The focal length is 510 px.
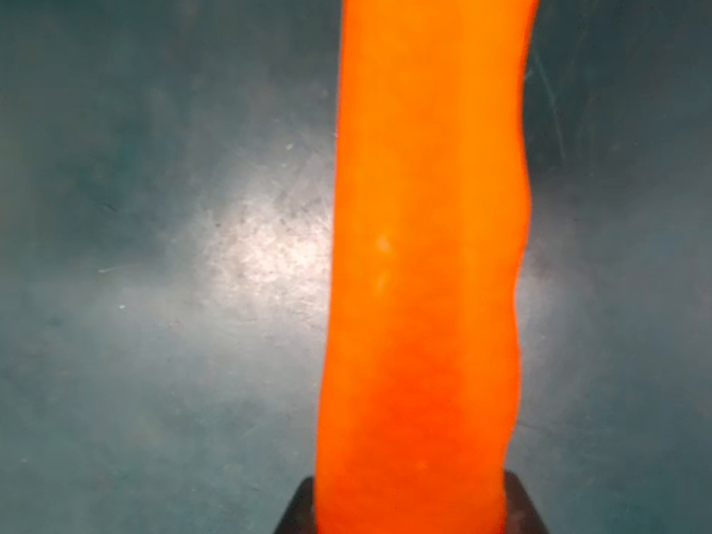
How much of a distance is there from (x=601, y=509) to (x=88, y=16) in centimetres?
20.3

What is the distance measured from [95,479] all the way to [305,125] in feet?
0.495

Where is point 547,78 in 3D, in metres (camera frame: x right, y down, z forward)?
(0.046, -0.042, 0.115)

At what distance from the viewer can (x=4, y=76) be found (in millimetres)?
135

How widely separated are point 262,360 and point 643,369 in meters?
0.114

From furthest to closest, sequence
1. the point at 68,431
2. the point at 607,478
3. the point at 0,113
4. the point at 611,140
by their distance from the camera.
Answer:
the point at 68,431 > the point at 607,478 > the point at 0,113 > the point at 611,140

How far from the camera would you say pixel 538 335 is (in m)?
0.145

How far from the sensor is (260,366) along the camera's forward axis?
0.543ft

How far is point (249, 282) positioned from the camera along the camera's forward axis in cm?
15.2

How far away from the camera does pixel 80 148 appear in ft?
0.463

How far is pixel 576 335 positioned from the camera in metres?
0.144

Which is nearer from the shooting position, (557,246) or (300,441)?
(557,246)

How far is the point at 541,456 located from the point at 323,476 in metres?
0.115

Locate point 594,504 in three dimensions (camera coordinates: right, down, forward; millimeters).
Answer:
(80, 72, 170)

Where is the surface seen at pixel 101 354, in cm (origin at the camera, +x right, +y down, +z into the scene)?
(-8.1, 2.6, 17.3)

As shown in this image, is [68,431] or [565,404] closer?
[565,404]

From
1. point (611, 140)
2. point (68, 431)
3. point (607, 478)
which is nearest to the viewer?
point (611, 140)

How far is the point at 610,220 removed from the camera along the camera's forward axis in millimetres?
127

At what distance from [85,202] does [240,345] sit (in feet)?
0.192

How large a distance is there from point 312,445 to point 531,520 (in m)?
0.111

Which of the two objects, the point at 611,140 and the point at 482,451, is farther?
the point at 611,140

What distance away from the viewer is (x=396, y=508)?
0.233ft

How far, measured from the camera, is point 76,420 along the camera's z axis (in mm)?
187
